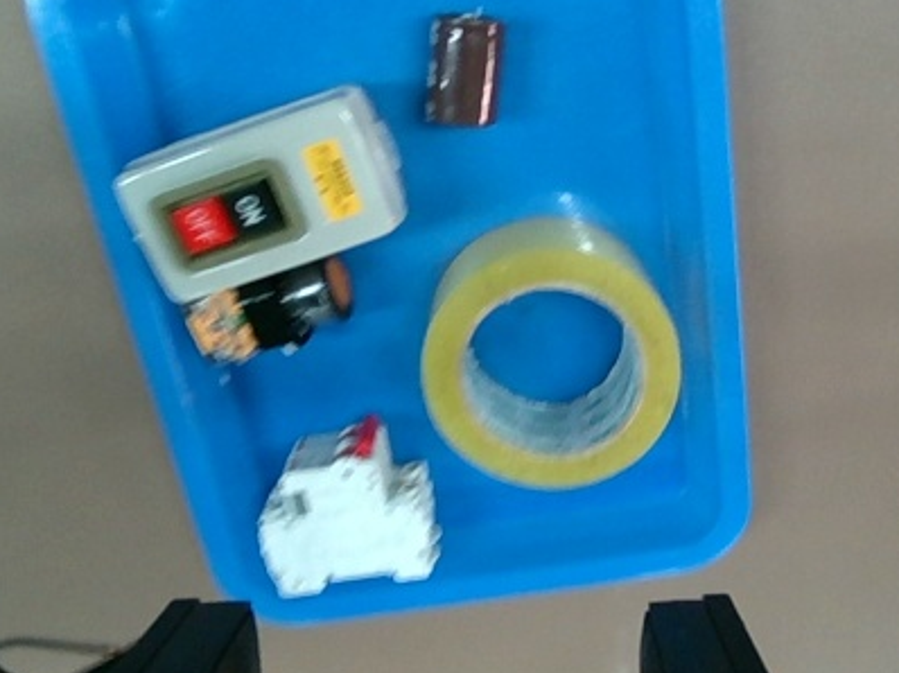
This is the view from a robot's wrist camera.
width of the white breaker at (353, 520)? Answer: 8.0 cm
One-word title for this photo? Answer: Components
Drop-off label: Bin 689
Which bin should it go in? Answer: It should go in bin 689.
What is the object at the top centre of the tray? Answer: a small brown cylinder
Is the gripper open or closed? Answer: The gripper is open, with its two fingers apart.
